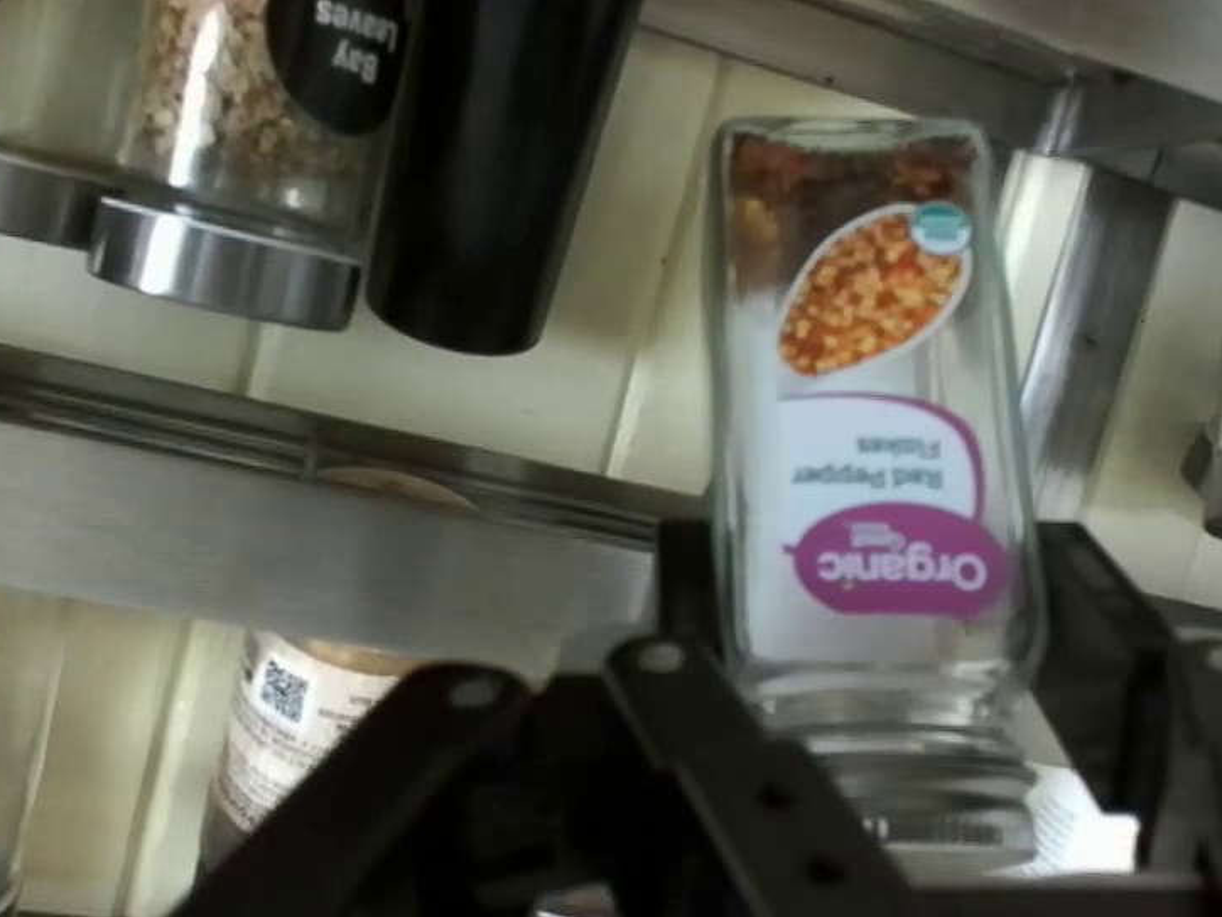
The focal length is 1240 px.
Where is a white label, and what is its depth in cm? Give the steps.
Pixel: (853, 443)
Endpoints: (788, 468), (976, 461)
Span in pixels = sqrt((976 - 788)^2 + (468 - 461)^2) = 188 px
Physical span: about 2.3 cm
Distance from the camera = focal length * physical span / span in pixels = 1240 * 2.3 / 188 = 15.2 cm
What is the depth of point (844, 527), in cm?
15.4
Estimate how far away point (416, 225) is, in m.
0.234
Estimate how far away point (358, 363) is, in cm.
27.4
